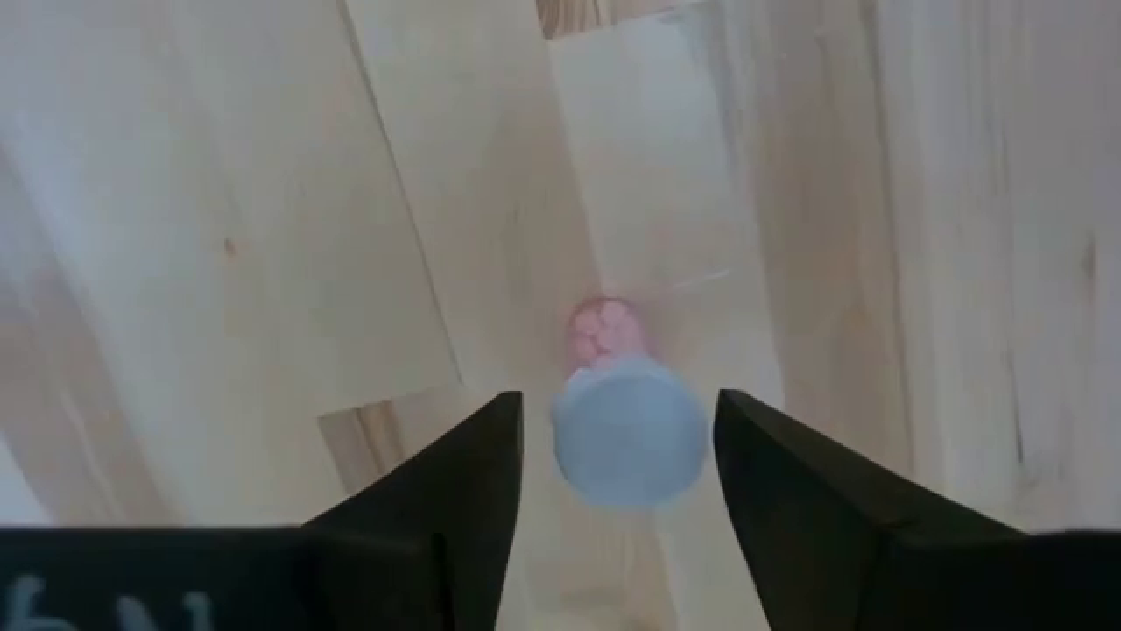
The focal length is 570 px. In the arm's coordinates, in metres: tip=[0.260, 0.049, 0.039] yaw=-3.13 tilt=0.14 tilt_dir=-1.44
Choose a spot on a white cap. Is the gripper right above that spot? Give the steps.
White cap: pixel (631, 432)
Where the gripper would land: (624, 414)
Error right in the image ≈ 0.000 m
Error up in the image ≈ 0.001 m
Image right, in the arm's axes = (cos(yaw), sin(yaw)) = (cos(-3.13), sin(-3.13)) = (-1.000, -0.012)
Image up, in the arm's axes = (-sin(yaw), cos(yaw)) = (0.012, -1.000)
Move = error right × image right + error up × image up = 0.000 × (-1.000, -0.012) + 0.001 × (0.012, -1.000) = (0.000, -0.001) m
New position = tip + move = (0.260, 0.049) + (0.000, -0.001) = (0.260, 0.048) m
Length of the move = √(0.000² + (-0.001)²) = 0.001 m
Lined up (within 0.02 m)? 0.001 < 0.02, so yes
